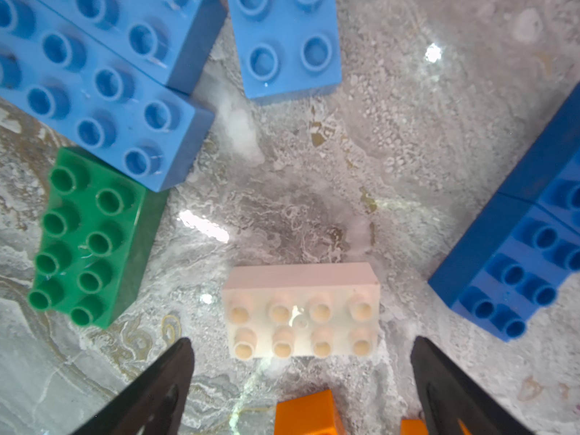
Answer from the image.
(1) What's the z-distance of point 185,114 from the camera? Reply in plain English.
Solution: It's roughly 8.1 cm from the lens.
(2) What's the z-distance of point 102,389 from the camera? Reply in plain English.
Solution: It's roughly 14.3 cm from the lens.
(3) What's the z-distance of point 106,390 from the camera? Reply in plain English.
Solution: It's roughly 14.3 cm from the lens.
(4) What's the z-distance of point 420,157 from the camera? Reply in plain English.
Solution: It's roughly 10.0 cm from the lens.
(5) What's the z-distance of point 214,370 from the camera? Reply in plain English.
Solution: It's roughly 13.6 cm from the lens.
